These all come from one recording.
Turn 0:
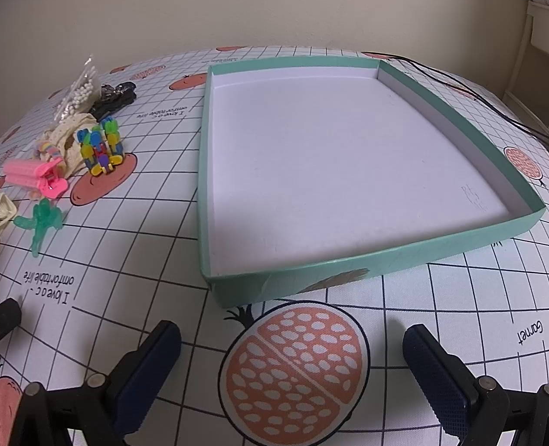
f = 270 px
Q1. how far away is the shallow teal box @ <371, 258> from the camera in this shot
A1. I'd estimate 107 mm.

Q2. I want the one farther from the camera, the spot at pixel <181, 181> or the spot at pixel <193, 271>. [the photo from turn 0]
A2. The spot at pixel <181, 181> is more distant.

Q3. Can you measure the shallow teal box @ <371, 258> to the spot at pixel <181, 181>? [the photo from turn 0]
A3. roughly 139 mm

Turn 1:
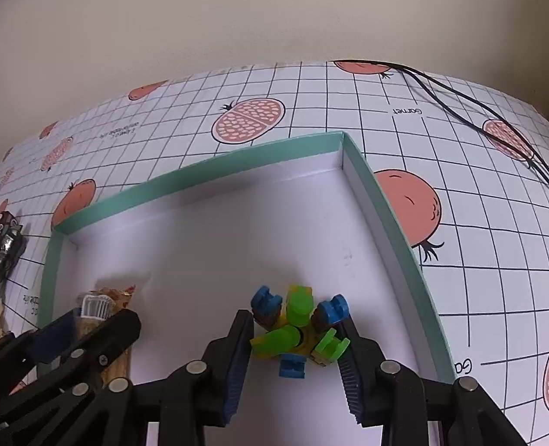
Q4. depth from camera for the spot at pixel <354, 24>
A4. Its depth is about 251 mm.

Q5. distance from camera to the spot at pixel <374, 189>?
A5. Estimated at 133 mm.

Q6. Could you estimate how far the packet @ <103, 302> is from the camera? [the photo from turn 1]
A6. 123 mm or so.

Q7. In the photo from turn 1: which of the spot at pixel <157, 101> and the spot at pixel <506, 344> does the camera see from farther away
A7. I'd go with the spot at pixel <157, 101>.

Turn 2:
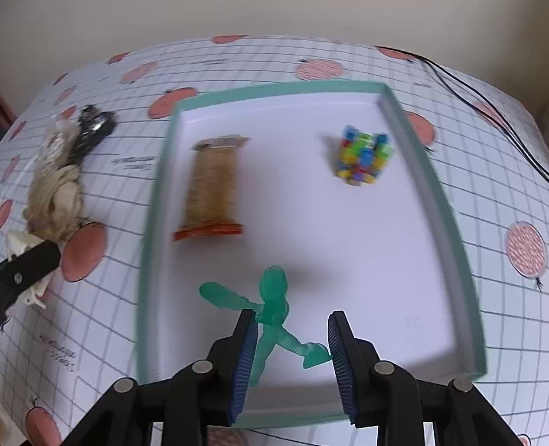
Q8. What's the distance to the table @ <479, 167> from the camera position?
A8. Approximately 223 mm.

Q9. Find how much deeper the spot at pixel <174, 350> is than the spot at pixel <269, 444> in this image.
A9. About 35 mm.

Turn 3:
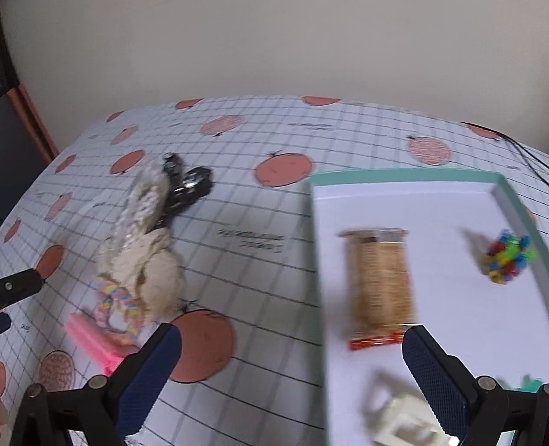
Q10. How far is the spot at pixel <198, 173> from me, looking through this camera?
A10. Looks like 288 mm.

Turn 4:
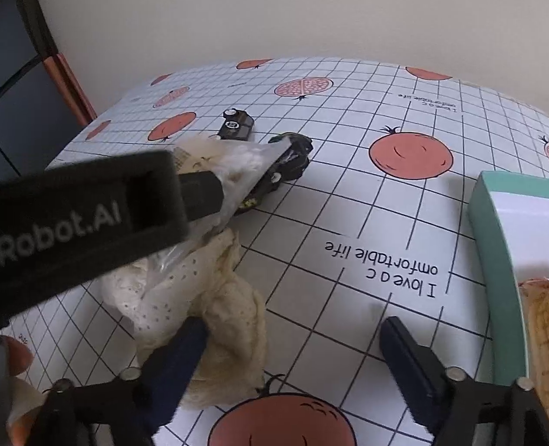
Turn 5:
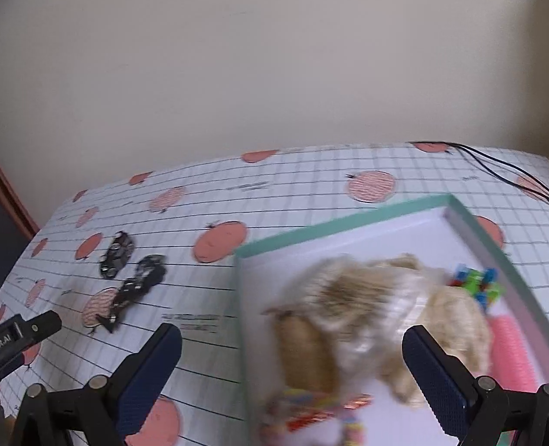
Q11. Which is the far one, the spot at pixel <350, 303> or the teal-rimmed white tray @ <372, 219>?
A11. The teal-rimmed white tray @ <372, 219> is the more distant one.

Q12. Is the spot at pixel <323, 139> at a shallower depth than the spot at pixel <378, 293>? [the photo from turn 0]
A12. no

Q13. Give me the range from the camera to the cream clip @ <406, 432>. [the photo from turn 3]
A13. That's 110 mm.

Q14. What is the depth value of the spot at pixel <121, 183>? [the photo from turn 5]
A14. The depth is 570 mm.

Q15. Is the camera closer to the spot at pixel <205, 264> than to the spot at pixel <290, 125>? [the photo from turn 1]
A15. yes

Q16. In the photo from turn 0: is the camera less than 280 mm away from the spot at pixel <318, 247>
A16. yes

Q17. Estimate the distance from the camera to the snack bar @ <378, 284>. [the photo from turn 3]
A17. I'd say 171 mm.

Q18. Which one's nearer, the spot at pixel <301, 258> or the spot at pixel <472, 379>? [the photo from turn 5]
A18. The spot at pixel <472, 379> is in front.

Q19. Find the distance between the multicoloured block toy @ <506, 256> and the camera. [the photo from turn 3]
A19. Looks like 153 mm.

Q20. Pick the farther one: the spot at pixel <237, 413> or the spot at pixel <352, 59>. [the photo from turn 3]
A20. Looks like the spot at pixel <352, 59>.

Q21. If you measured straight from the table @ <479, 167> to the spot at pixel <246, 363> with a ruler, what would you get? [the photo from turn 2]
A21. Close to 292 mm.

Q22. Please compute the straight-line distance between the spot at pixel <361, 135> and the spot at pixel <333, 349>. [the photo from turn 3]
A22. Just about 284 mm.

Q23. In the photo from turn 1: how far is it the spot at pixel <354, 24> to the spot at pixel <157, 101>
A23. They're about 261 mm apart.

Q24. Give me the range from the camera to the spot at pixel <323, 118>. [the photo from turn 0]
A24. Close to 227 mm.

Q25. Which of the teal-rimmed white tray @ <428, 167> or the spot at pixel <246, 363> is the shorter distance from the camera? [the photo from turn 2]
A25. Closer: the spot at pixel <246, 363>

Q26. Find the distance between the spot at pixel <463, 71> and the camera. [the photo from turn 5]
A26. Estimated at 302 mm.

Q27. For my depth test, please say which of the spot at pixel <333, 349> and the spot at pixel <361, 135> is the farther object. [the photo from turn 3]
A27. That would be the spot at pixel <361, 135>.

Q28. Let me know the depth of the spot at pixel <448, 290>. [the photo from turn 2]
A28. Maybe 167 mm.

